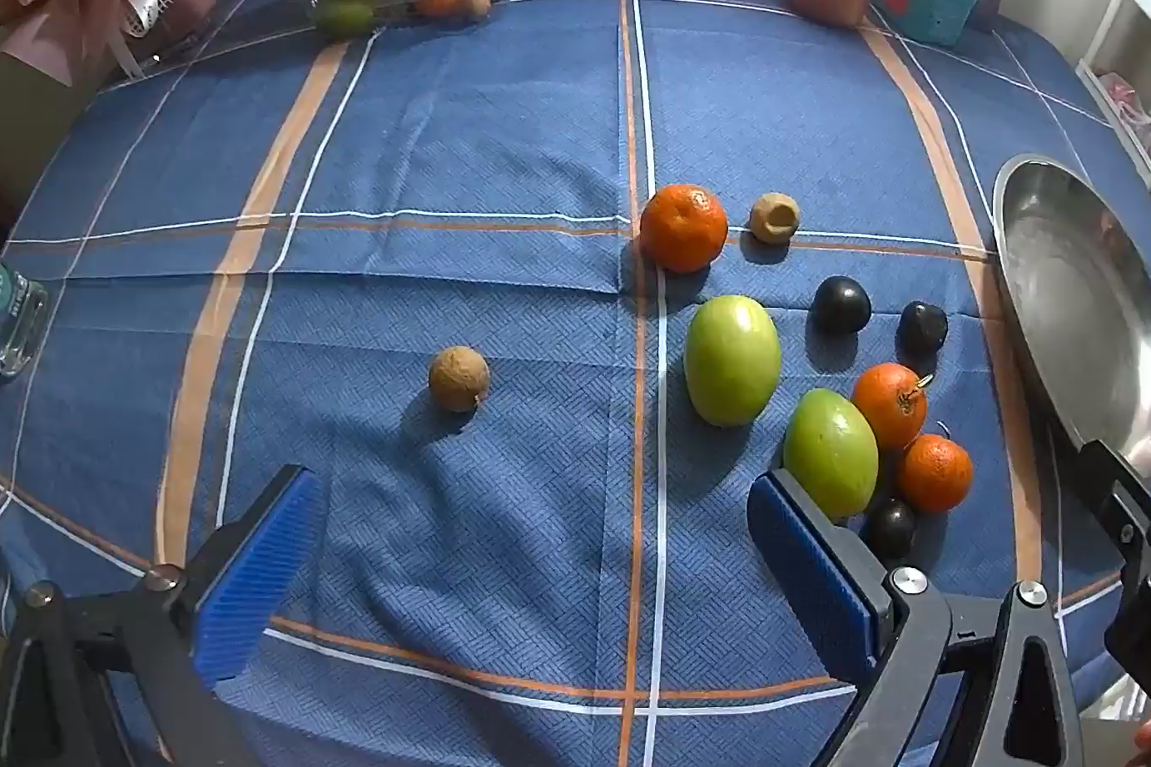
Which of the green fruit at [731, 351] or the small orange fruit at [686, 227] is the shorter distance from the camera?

the green fruit

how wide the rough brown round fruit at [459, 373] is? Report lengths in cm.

2.4 centimeters

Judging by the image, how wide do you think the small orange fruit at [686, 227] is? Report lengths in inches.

1.5 inches

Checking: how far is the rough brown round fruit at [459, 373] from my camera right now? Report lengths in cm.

19.2 centimeters

